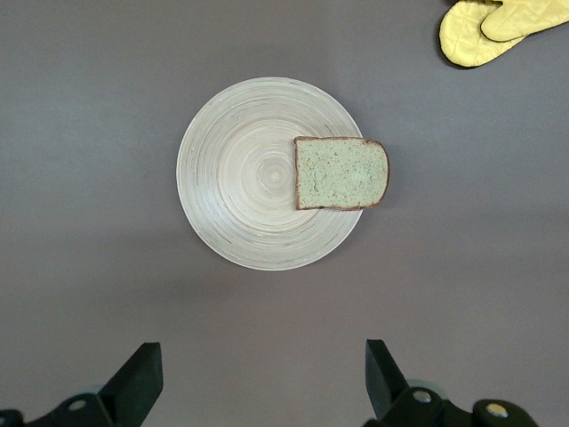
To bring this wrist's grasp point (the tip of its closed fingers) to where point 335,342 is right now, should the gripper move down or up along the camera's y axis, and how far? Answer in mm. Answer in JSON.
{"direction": "down", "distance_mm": 159}

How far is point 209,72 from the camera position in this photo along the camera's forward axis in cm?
55.2

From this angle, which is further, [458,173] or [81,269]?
[81,269]

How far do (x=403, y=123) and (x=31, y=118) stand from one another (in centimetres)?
61.0

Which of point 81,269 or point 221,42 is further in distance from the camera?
point 81,269

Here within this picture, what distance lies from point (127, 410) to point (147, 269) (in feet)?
1.692

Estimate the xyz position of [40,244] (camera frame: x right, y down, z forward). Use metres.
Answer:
(-0.430, 0.047, 0.595)

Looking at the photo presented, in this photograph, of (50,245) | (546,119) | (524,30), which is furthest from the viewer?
(50,245)

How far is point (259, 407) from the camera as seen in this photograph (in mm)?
632

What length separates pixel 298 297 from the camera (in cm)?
60.2

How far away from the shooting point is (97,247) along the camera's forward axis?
0.594 meters

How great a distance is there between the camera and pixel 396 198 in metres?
0.573

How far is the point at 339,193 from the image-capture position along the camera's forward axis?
1.735 ft

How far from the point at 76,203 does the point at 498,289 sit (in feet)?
2.422

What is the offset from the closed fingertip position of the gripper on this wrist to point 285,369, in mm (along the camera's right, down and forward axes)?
(8, 213, 456)

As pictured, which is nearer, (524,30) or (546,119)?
(524,30)

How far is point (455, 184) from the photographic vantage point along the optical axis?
0.566 meters

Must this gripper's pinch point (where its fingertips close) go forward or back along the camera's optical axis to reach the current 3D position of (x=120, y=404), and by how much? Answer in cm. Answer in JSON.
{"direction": "back", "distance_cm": 4.9}

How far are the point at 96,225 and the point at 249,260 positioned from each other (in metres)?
0.273

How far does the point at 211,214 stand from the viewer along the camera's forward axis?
1.836 feet

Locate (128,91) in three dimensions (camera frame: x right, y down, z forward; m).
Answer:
(-0.258, -0.205, 0.556)

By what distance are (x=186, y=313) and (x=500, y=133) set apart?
0.608 meters

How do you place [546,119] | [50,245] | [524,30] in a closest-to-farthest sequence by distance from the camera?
[524,30] < [546,119] < [50,245]

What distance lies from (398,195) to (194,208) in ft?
1.101

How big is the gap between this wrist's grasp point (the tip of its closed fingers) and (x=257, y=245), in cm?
40.6

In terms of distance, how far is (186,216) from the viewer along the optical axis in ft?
1.925

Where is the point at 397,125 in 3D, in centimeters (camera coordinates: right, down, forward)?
(17.9, -14.8, 55.6)
